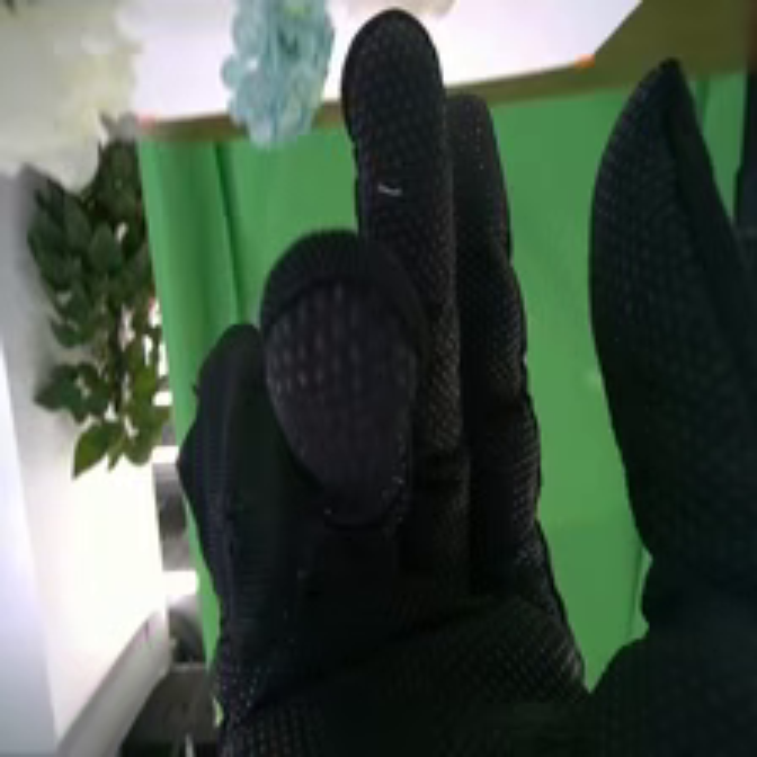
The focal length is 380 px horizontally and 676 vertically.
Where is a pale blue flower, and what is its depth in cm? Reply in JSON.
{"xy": [278, 69], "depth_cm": 13.6}
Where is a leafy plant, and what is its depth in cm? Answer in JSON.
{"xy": [89, 251], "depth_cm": 221.6}
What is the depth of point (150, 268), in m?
2.45
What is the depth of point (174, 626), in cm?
317.4
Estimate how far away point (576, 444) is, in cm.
116.4
